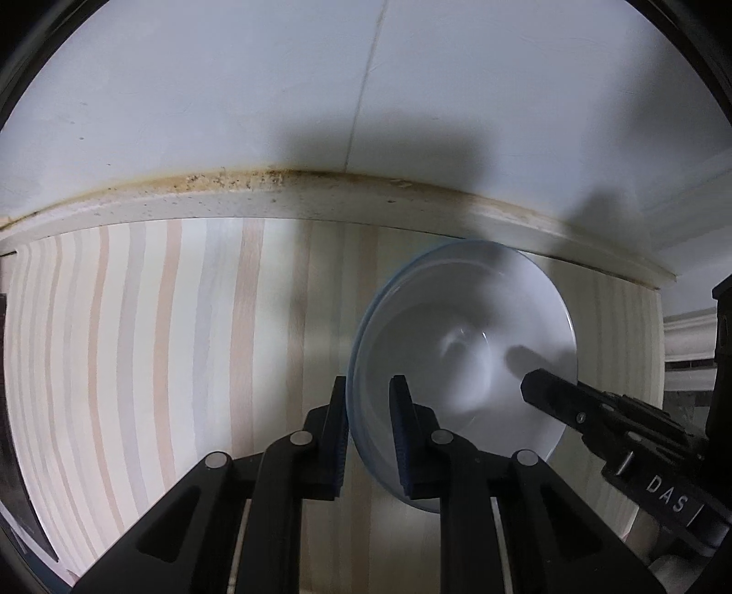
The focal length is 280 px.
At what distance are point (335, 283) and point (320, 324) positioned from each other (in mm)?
31

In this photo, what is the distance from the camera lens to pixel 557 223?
19.9cm

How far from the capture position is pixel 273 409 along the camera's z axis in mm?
176

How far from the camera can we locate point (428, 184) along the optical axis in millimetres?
173

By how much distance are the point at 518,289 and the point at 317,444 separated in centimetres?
12.3

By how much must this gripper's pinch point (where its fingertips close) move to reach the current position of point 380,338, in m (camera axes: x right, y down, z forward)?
(0.007, -0.020, 0.023)

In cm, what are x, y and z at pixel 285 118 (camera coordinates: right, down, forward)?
(-4.2, -9.9, 11.5)

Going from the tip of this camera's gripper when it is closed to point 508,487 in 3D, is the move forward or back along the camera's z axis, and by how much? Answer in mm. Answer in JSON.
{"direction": "back", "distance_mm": 73}

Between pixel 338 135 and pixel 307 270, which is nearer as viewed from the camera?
pixel 338 135

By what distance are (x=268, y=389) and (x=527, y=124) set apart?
0.225m

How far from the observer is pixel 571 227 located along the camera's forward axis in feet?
0.660

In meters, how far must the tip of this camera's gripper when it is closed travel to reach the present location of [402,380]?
0.028

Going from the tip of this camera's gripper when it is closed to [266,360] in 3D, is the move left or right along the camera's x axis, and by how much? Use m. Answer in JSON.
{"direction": "left", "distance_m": 0.069}

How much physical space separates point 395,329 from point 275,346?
0.273ft

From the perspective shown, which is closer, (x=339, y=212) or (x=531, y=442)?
(x=531, y=442)

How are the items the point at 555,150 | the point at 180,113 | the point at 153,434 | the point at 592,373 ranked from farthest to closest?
the point at 592,373
the point at 153,434
the point at 555,150
the point at 180,113

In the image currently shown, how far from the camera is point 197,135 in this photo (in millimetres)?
115

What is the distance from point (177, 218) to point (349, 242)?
142 mm

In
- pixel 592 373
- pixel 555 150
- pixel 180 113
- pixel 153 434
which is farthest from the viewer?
pixel 592 373

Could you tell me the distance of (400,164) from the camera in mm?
157

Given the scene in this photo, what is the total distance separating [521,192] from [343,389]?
0.602 ft

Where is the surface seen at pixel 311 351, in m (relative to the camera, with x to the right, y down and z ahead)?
(-0.038, 0.027, 0.187)

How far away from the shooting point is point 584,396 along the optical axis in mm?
89

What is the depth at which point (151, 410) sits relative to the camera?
0.157 meters

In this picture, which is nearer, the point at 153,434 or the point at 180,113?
the point at 180,113

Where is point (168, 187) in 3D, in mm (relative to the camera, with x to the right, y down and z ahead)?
(-140, -87, 147)

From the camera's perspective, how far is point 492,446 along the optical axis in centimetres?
13.5
